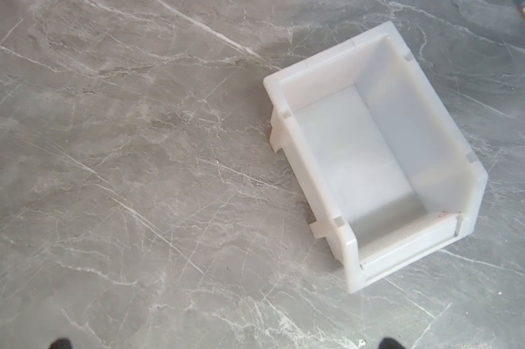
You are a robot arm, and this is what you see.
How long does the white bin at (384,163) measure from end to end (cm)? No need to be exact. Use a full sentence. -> In the real world, the longest dimension of the white bin at (384,163) is about 18 centimeters.
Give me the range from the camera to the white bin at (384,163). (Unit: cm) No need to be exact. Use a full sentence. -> Relative to the camera, the white bin at (384,163) sits at a depth of 32 centimeters.
